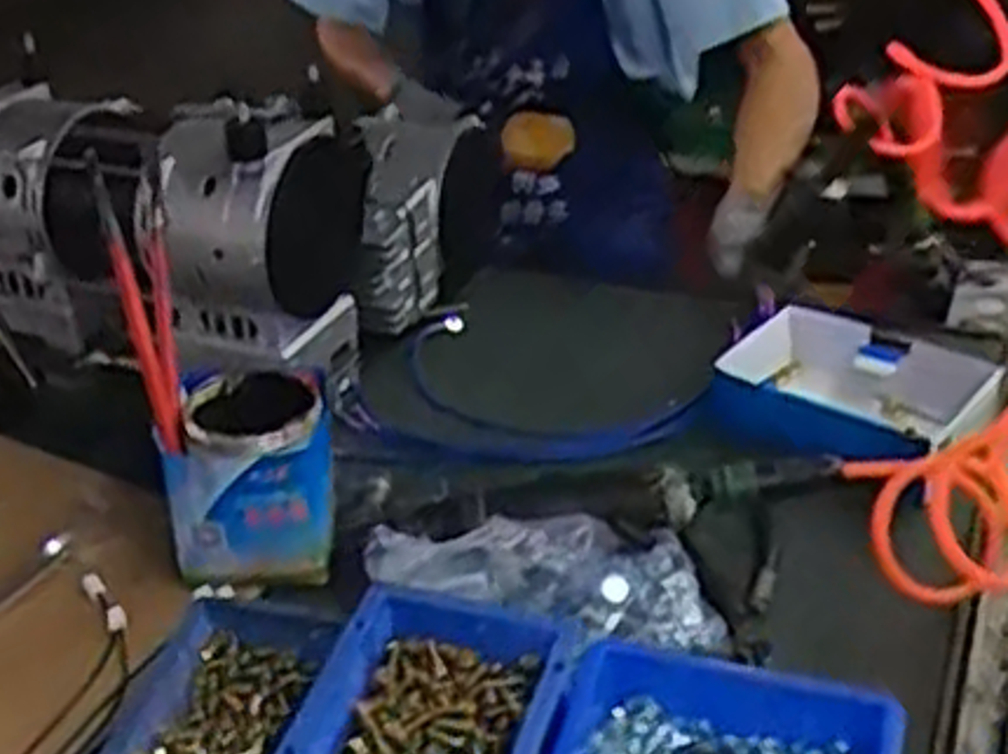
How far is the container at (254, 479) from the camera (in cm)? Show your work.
Edges: (243, 375), (243, 583)
True span: about 13.0 cm
Span in pixels = 583 - 375 = 208 px
Focal length: about 1360 px
Depth = focal length * true span / span in pixels = 1360 * 13.0 / 208 = 85.0 cm
